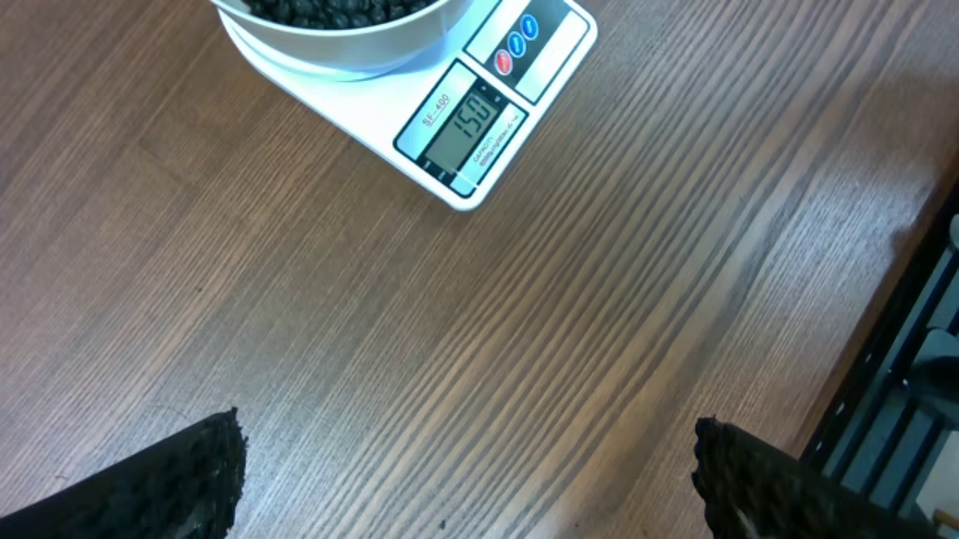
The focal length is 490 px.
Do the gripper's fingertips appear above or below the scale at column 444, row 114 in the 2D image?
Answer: below
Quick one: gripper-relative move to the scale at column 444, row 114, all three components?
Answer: left by 2.2 cm, up by 2.9 cm and forward by 22.6 cm
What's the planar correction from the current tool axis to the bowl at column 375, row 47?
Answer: left by 4.6 cm and up by 6.7 cm
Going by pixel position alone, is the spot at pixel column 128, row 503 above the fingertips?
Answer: no
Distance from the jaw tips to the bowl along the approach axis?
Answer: around 16.2 cm
